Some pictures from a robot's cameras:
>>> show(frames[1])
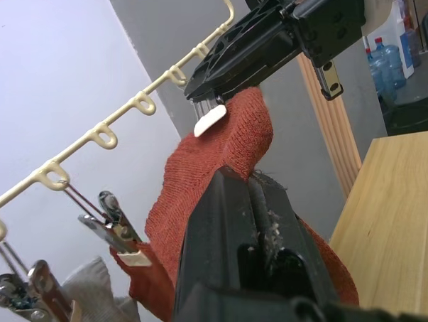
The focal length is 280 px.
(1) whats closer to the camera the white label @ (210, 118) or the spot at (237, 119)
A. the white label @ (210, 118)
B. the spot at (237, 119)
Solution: B
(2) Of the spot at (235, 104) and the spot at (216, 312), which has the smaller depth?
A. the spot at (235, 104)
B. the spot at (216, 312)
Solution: B
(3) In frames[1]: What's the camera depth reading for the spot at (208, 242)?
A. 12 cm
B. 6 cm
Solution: B
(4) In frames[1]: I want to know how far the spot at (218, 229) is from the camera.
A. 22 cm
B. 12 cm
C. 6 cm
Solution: C
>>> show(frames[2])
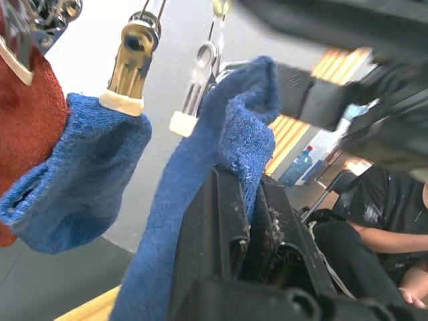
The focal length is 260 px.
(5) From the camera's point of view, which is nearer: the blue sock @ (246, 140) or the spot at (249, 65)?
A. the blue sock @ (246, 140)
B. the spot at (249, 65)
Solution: A
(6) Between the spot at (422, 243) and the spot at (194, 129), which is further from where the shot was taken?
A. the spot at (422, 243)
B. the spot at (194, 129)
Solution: A
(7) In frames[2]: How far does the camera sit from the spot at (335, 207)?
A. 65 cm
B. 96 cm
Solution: B
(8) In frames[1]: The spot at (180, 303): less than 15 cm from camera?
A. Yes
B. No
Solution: A
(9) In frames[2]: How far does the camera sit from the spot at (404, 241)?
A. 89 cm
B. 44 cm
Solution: A
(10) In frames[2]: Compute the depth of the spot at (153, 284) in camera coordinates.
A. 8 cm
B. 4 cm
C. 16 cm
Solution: A
